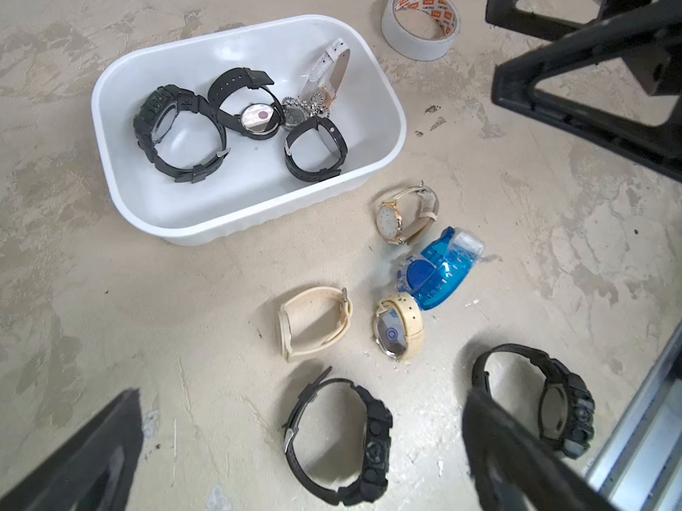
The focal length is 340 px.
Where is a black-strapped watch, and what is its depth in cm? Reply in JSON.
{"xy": [368, 487], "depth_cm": 21.0}
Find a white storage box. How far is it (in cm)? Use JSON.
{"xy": [252, 190], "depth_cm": 31.4}
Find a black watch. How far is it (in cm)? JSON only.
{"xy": [318, 124], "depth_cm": 32.6}
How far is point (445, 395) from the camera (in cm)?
27.3
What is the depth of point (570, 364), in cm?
29.3
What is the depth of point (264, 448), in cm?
24.7
